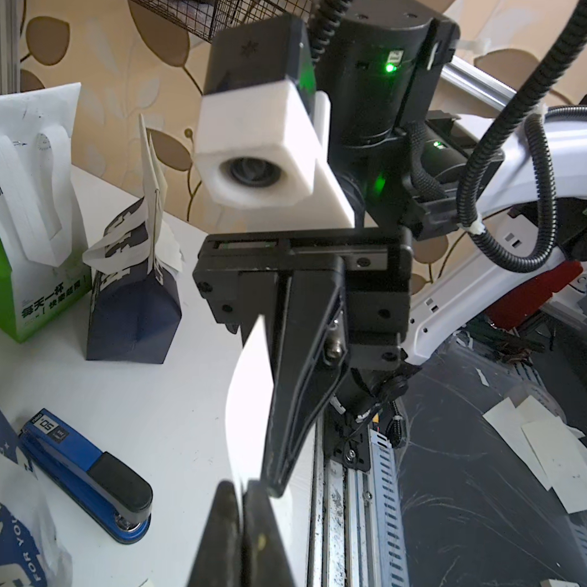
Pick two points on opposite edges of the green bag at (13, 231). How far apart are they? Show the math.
Actual size ~ 25.5 cm
Opposite edges: (6, 95), (19, 341)
Size in pixels = sqrt((19 - 6)**2 + (341 - 95)**2) = 246 px
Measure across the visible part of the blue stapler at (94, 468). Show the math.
Actual size ~ 5.7 cm
Opposite edges: (70, 494), (109, 453)
Size in pixels = sqrt((109 - 70)**2 + (494 - 453)**2) = 57 px
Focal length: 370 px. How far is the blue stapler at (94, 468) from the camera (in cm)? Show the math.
Depth = focal length * actual size / size in pixels = 370 * 5.7 / 57 = 37.0 cm
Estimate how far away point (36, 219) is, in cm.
36.0
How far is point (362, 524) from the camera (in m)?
0.47
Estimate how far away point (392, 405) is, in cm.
61.8
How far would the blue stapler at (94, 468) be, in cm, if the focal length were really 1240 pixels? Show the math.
Depth = focal length * actual size / size in pixels = 1240 * 5.7 / 57 = 124.0 cm
